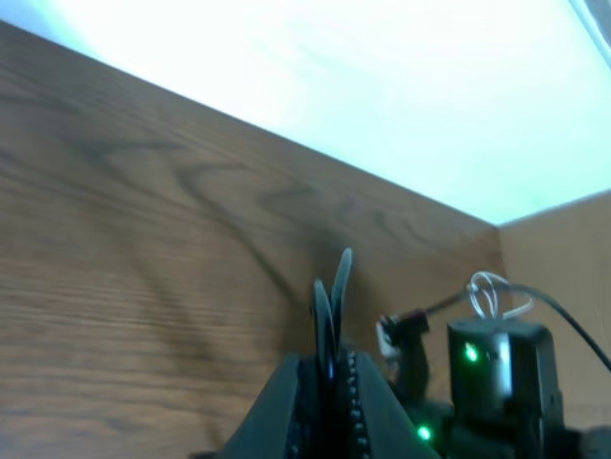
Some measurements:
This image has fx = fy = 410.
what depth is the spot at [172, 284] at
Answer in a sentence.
The spot at [172, 284] appears at a camera distance of 41.6 centimeters.
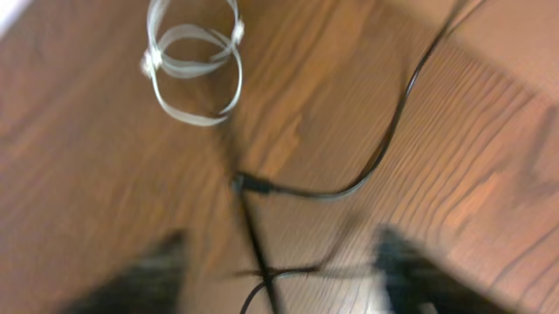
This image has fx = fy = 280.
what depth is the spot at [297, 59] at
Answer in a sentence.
The spot at [297, 59] appears at a camera distance of 30.5 centimeters.
